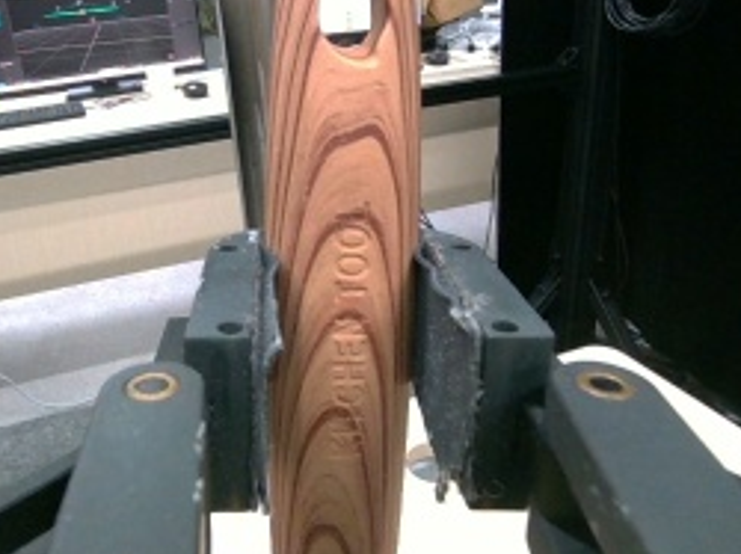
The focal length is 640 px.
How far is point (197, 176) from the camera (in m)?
1.54
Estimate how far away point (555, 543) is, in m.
0.07
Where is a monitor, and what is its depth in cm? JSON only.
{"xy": [75, 37], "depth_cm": 167.7}
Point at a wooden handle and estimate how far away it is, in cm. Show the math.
Pixel: (342, 176)
Edge pixels: (268, 237), (416, 237)
Span in the image = 416 − 268 = 148 px
True span ≈ 2.2 cm
Distance from the camera = focal length × true span ÷ span in the image = 640 × 2.2 ÷ 148 = 9.5 cm
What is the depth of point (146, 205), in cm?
152.6
